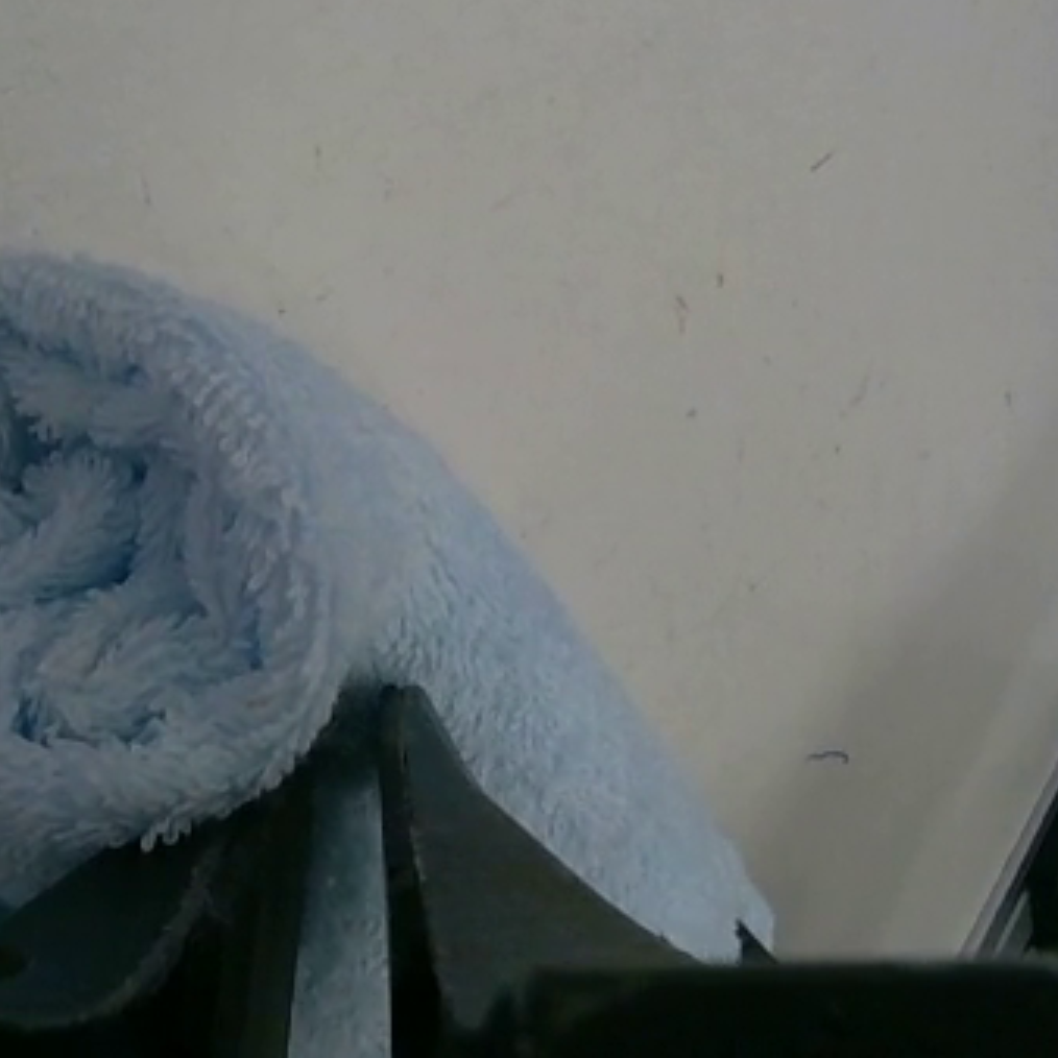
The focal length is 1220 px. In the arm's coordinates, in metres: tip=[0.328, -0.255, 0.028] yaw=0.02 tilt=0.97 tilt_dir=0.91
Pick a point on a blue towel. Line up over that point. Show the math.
Blue towel: pixel (61, 590)
Where the gripper would land: (231, 660)
Error right in the image ≈ -0.036 m
Error up in the image ≈ 0.019 m
Image right, in the arm's axes = (cos(yaw), sin(yaw)) = (cos(0.02), sin(0.02)) = (1.000, 0.020)
Image up, in the arm's axes = (-sin(yaw), cos(yaw)) = (-0.020, 1.000)
Move = error right × image right + error up × image up = -0.036 × (1.000, 0.020) + 0.019 × (-0.020, 1.000) = (-0.036, 0.018) m
Goal = tip + move = (0.328, -0.255) + (-0.036, 0.018) = (0.292, -0.237) m
Length of the move = √((-0.036)² + 0.018²) = 0.040 m
Already lined up (within 0.02 m)? 0.040 ≥ 0.02, so no
